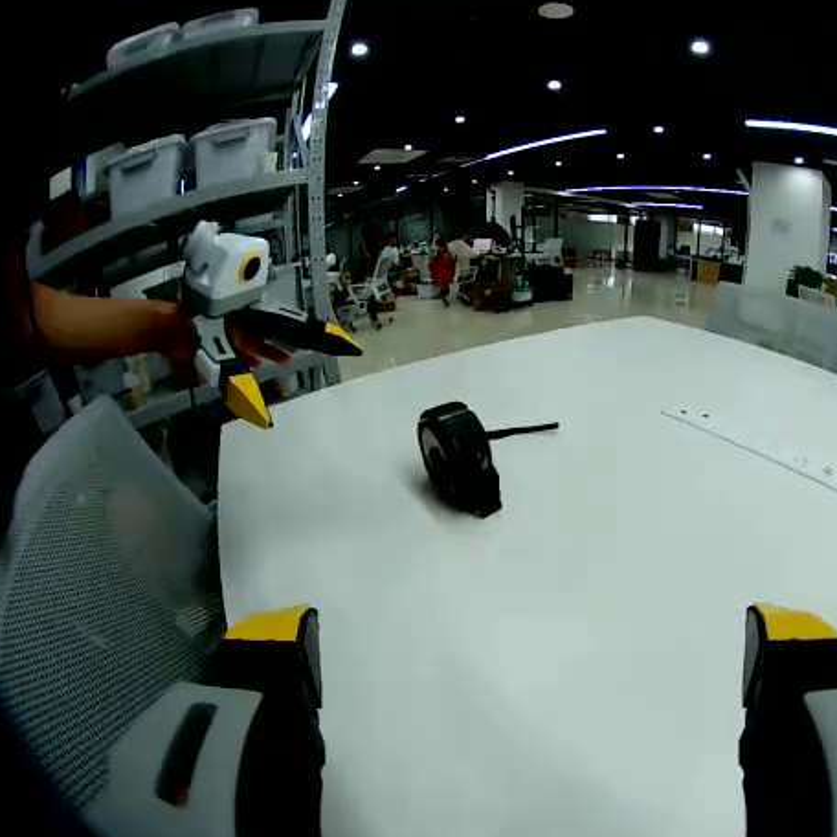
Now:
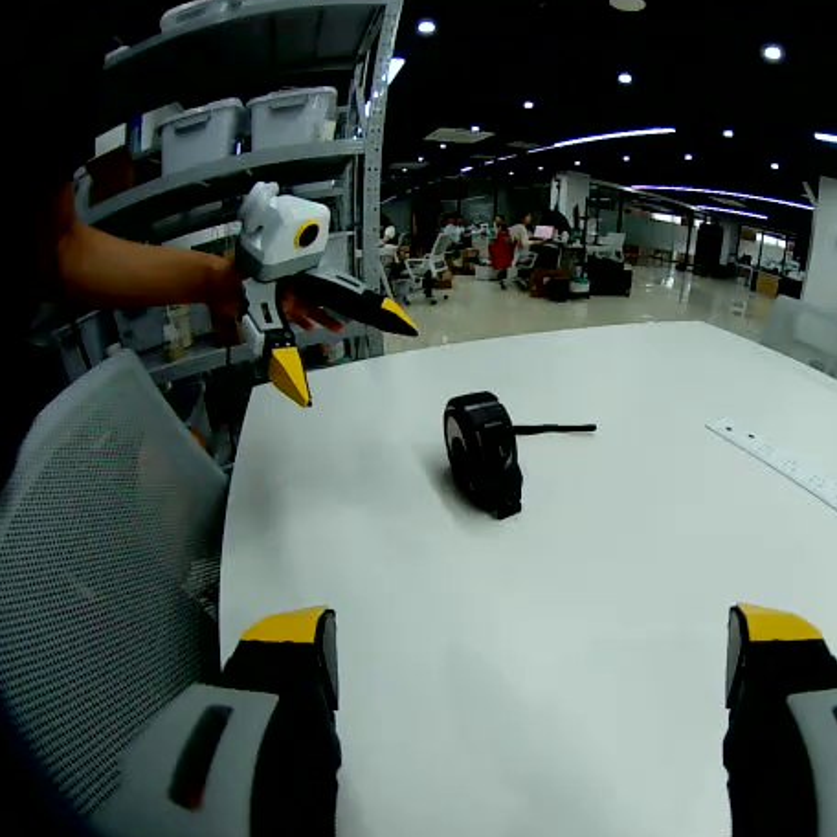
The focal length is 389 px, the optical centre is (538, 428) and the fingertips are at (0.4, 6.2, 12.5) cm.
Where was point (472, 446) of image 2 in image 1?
[450, 453]
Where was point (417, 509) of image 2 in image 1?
[398, 520]
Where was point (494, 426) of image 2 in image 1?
[469, 432]
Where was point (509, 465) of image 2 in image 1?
[486, 467]
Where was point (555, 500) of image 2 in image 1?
[531, 499]
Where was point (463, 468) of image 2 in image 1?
[442, 475]
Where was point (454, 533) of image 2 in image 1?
[436, 539]
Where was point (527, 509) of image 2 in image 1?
[507, 508]
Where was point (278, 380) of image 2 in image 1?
[239, 407]
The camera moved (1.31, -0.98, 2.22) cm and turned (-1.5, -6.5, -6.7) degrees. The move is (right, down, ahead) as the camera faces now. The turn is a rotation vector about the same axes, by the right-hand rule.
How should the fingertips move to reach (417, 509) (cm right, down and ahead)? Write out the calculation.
Match in image 1: (398, 520)
Lens distortion: too large to triangulate
Depth by eye ≈ 32.9 cm
Right of the camera ≈ -10.8 cm
Down from the camera ≈ 7.2 cm
Offset = (right, down, depth) − fingertips = (-10.8, 7.2, 32.9) − (0.4, 6.2, 12.5) = (-11.2, 1.0, 20.4) cm
Between the fingers? no
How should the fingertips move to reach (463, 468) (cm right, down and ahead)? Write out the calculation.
Match in image 1: (442, 475)
Lens distortion: too large to triangulate
Depth by eye ≈ 33.9 cm
Right of the camera ≈ -6.7 cm
Down from the camera ≈ 3.6 cm
Offset = (right, down, depth) − fingertips = (-6.7, 3.6, 33.9) − (0.4, 6.2, 12.5) = (-7.1, -2.6, 21.4) cm
Between the fingers? no
